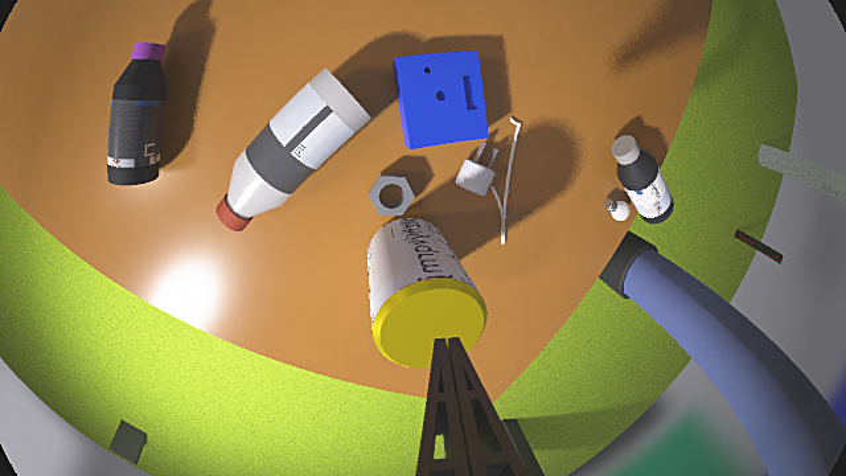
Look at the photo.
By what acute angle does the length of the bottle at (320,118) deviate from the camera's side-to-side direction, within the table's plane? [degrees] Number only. 39
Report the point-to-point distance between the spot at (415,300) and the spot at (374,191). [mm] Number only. 102
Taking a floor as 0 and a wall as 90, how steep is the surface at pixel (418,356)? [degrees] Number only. 0
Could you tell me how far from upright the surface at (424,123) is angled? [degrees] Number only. 90
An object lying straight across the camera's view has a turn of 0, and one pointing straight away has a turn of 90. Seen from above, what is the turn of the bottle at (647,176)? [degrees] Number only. 37
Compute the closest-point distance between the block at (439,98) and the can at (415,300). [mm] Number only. 61
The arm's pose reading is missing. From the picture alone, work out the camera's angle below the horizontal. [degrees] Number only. 64
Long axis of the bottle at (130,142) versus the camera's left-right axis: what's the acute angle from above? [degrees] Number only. 73
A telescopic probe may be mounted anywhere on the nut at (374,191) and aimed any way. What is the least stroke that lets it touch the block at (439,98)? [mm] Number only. 23
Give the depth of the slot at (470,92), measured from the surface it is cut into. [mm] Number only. 5
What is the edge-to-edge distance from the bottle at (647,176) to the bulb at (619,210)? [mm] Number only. 8
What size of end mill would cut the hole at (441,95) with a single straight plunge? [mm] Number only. 8
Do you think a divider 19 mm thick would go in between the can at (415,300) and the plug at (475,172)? yes
